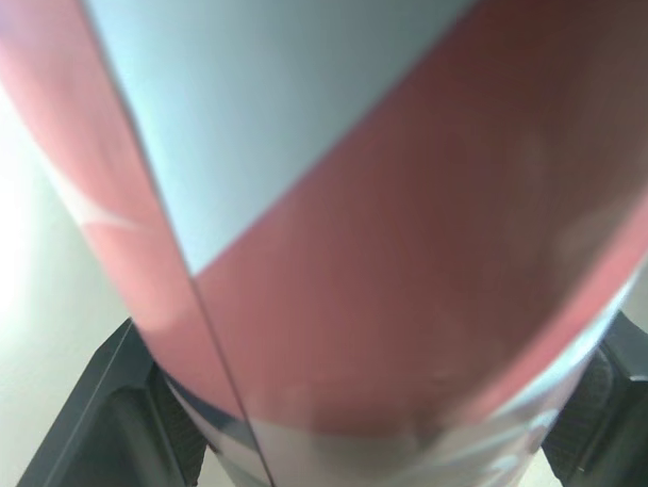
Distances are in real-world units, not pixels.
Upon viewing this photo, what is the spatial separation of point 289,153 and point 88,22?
0.92 inches

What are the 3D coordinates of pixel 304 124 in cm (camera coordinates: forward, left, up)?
(4.1, 0.2, 1.2)

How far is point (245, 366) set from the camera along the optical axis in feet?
0.181

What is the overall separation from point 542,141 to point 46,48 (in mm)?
53

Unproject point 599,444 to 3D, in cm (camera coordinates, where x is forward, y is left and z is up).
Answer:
(6.2, -4.1, -3.0)

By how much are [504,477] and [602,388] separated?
2.2 cm

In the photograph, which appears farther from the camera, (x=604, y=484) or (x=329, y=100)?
(x=604, y=484)

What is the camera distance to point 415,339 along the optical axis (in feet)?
0.167

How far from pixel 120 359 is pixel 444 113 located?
0.187 feet

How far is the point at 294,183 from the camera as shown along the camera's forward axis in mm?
43

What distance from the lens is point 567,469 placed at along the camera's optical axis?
6.7 cm

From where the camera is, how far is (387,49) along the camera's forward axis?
0.126 ft

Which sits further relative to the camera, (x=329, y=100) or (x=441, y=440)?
(x=441, y=440)

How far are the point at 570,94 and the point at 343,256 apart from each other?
1.09 inches

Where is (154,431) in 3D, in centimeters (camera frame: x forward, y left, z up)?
(6.3, 2.6, -2.8)

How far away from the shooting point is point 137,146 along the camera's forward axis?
0.045 metres

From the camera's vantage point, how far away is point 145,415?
2.42 inches

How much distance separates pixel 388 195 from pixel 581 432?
52 mm

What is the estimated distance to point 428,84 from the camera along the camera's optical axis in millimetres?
39

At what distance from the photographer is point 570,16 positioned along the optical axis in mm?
38

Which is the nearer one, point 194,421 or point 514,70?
point 514,70
